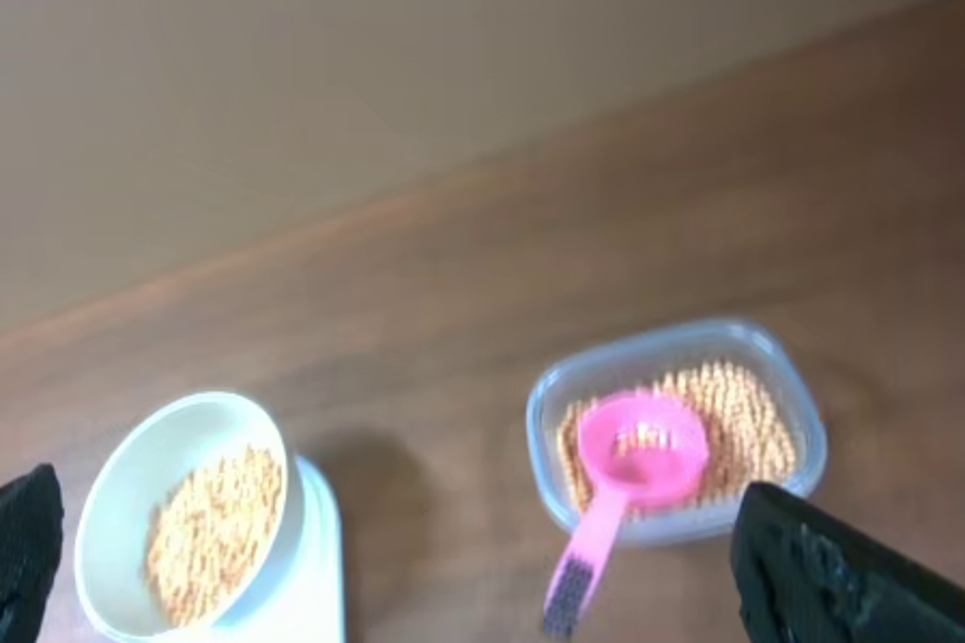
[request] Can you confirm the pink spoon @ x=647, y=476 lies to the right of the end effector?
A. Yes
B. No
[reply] A
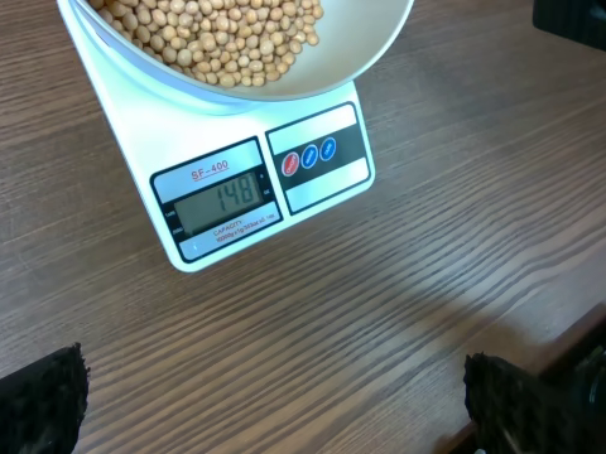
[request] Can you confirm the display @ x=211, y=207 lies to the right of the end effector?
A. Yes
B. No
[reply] B
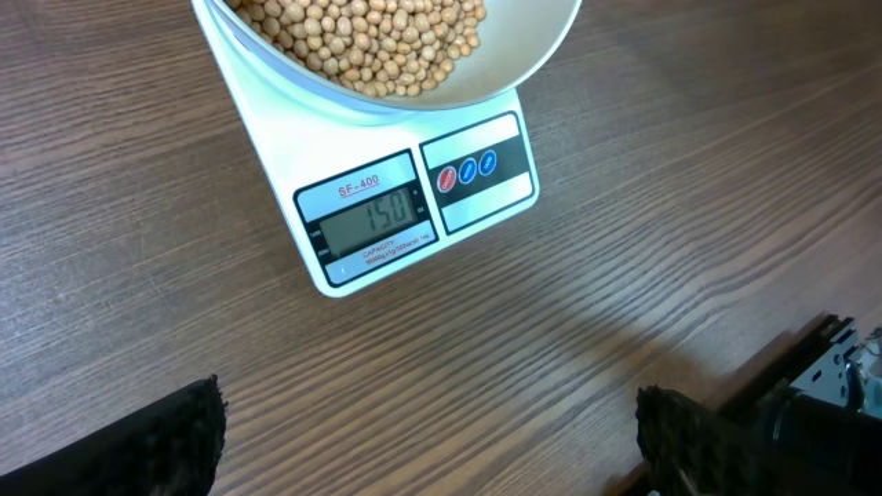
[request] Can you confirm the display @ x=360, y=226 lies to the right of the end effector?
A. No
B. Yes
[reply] A
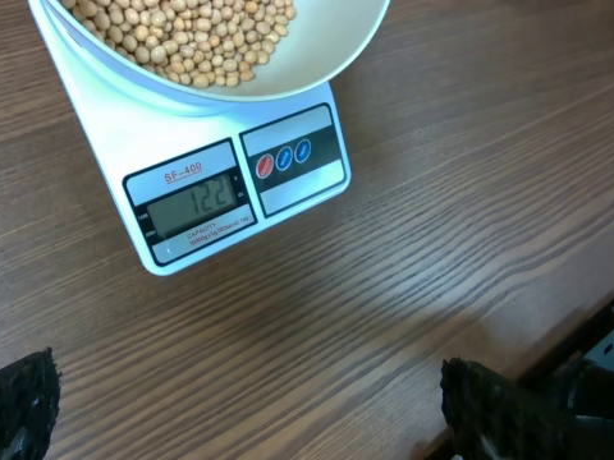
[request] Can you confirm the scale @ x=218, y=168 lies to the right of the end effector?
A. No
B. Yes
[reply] A
